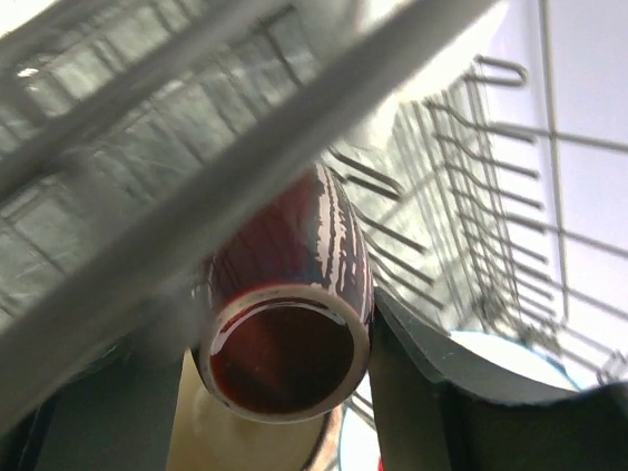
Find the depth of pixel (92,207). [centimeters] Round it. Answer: About 25 cm
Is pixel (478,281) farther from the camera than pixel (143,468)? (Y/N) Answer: Y
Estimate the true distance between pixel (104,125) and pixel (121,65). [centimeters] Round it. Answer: About 3 cm
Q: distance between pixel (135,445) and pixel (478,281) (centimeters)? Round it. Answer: About 50 cm
